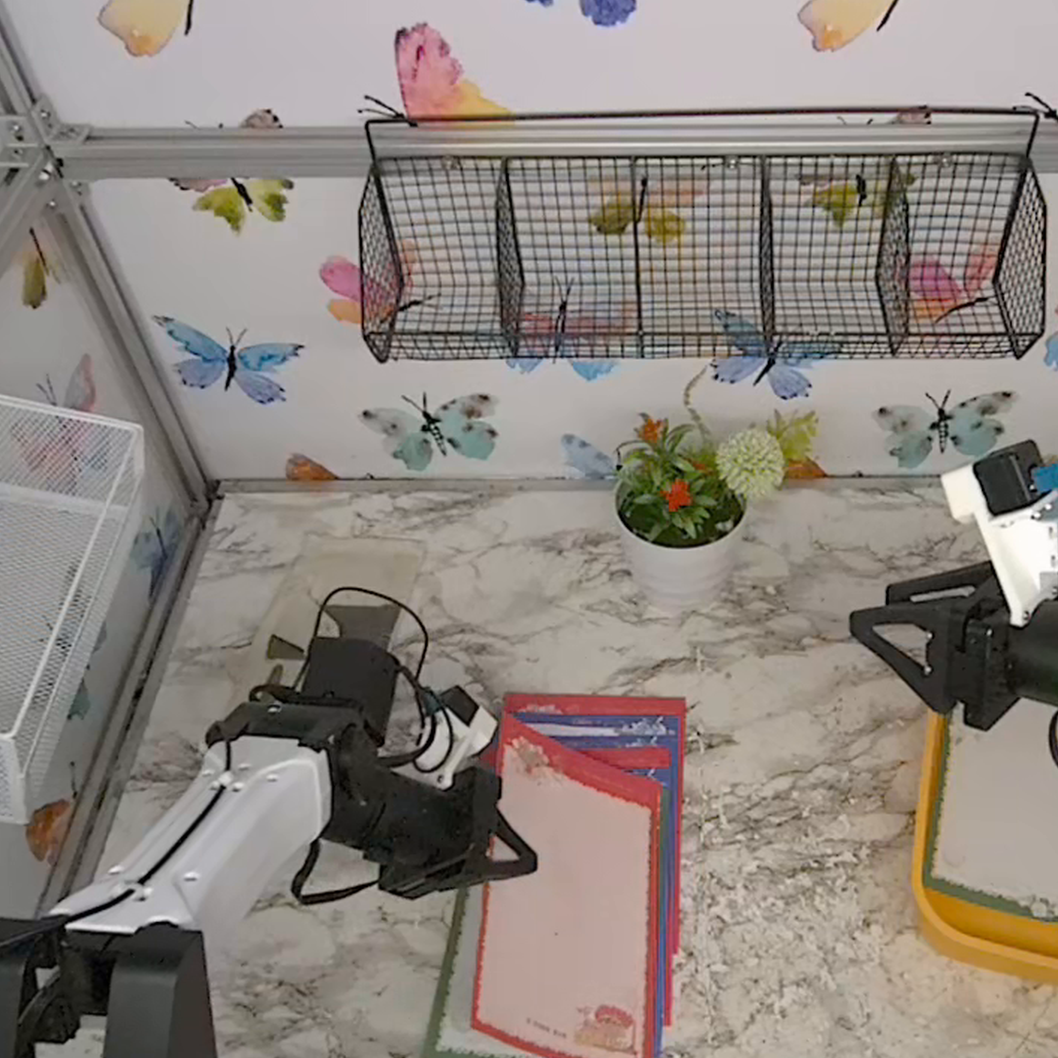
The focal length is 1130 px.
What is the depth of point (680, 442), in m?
1.028
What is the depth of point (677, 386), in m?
1.053
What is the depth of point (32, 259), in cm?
98.6
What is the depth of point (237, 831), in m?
0.548
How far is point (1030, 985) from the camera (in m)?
0.886
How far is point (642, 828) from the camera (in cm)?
96.5
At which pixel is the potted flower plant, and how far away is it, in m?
(683, 494), 1.016 m
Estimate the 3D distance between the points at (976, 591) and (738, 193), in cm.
50.0
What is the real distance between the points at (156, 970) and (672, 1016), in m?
0.506
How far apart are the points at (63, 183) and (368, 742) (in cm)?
61.0
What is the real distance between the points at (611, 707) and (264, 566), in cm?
40.7
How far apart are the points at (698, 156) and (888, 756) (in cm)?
54.7
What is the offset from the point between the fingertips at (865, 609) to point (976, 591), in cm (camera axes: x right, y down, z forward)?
5.0, -1.1, -6.7
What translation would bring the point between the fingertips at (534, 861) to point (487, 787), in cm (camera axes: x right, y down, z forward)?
-2.4, -6.8, -7.1
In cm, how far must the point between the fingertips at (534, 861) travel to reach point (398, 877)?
10.7
